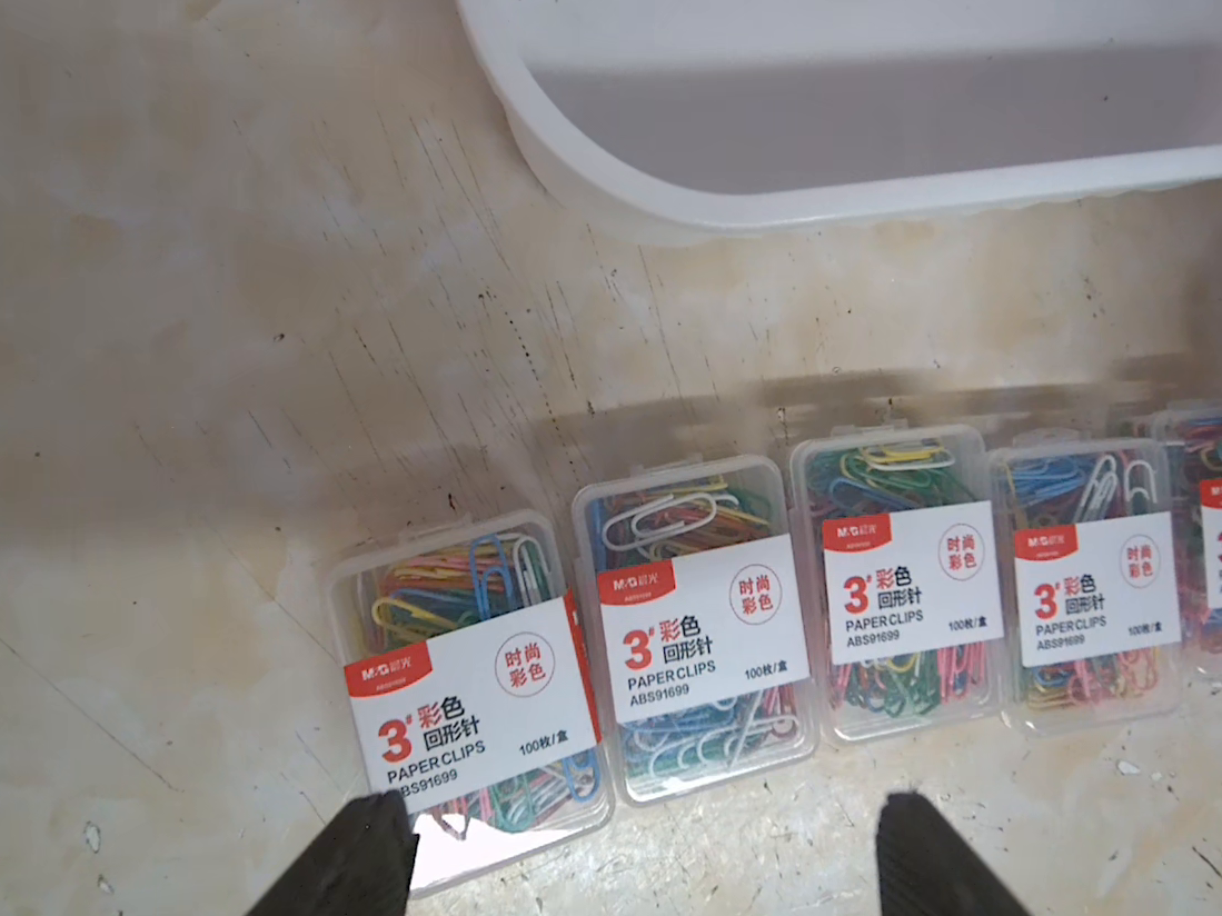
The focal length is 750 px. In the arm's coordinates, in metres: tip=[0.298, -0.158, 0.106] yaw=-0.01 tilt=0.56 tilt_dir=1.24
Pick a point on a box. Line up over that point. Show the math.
Box: pixel (937, 11)
Spot straight below the gripper: (563, 689)
Offset right in the image ≈ 0.104 m
Offset up in the image ≈ 0.162 m
Image right, in the arm's axes = (cos(yaw), sin(yaw)) = (cos(-0.01), sin(-0.01)) = (1.000, -0.010)
Image up, in the arm's axes = (-sin(yaw), cos(yaw)) = (0.010, 1.000)
Move = offset right * image right + offset up * image up = 0.104 * (1.000, -0.010) + 0.162 * (0.010, 1.000) = (0.106, 0.161) m
New position = tip + move = (0.298, -0.158) + (0.106, 0.161) = (0.404, 0.003) m
Distance to move = sqrt(0.106^2 + 0.161^2) = 0.193 m
Lined up already (within 0.02 m)? 0.193 >= 0.02, so no
